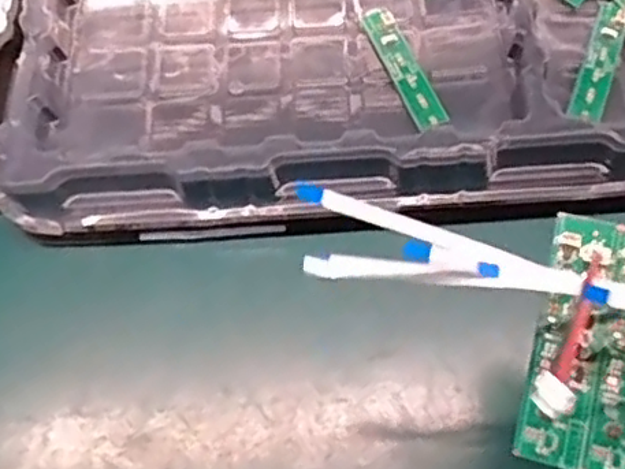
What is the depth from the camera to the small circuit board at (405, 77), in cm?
43.7
